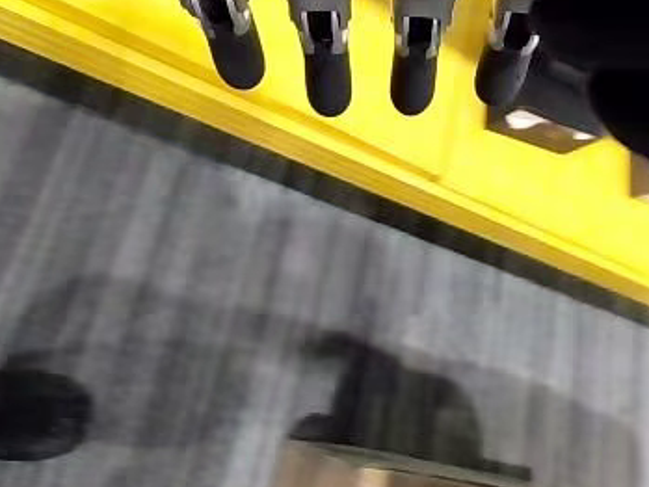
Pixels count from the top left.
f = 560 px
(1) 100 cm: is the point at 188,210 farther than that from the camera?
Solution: no
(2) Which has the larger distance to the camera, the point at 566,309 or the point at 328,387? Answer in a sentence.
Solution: Ranking the point at 566,309 and the point at 328,387 by depth, the farther comes out as the point at 566,309.
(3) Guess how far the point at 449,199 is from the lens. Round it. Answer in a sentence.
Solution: Along the camera's viewing axis, the point at 449,199 is 45 cm out.
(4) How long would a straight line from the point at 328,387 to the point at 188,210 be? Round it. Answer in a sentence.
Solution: The point at 188,210 lies at a distance from the point at 328,387 of about 23 cm.
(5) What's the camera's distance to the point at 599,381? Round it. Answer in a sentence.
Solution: Looking through the camera, the point at 599,381 is about 74 cm away.
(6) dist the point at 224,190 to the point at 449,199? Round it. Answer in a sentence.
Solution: The real-world distance between the point at 224,190 and the point at 449,199 is approximately 26 cm.
